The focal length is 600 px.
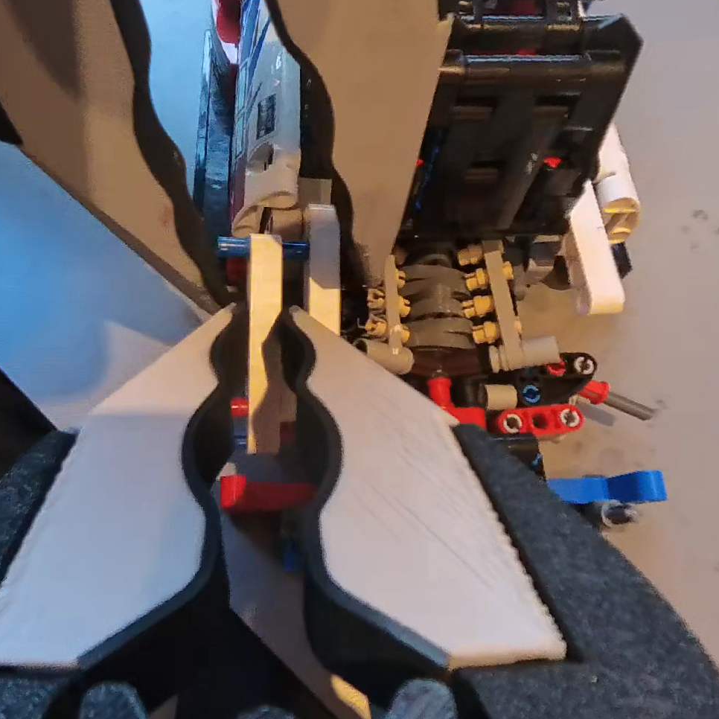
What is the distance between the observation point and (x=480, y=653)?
0.217 ft

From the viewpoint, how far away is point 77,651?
5.9 cm

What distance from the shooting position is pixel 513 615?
71mm

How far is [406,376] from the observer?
6.62 inches

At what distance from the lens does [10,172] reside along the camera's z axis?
0.19 meters

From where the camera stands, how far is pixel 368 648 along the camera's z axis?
0.228 feet

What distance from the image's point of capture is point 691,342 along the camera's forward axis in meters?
0.22

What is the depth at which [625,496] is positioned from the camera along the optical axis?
0.582 ft

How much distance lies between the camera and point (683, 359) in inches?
8.51
